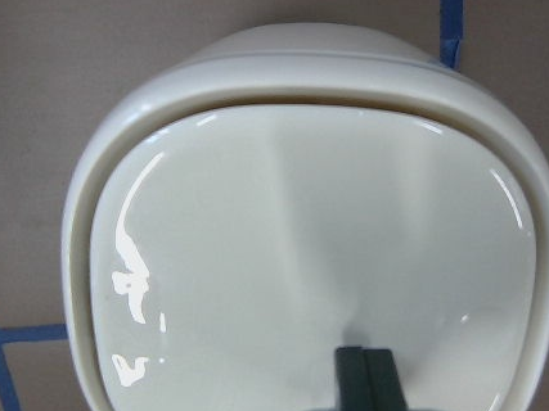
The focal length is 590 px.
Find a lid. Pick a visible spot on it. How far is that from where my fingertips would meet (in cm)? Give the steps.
Where the fingertips would meet: pixel (364, 388), depth ~ 16.0 cm
Lid: pixel (266, 236), depth ~ 14.6 cm
Ahead = object depth - fingertip depth = 14.6 - 16.0 = -1.4 cm
Right of the fingertips ~ -2.5 cm
Down from the fingertips ~ -4.2 cm
Distance = sqrt(ahead**2 + right**2 + down**2) = sqrt((-1.4)**2 + (-2.5)**2 + (-4.2)**2) = 5.1 cm
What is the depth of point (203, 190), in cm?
14.1
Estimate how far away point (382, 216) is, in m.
0.145
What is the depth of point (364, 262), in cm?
14.9
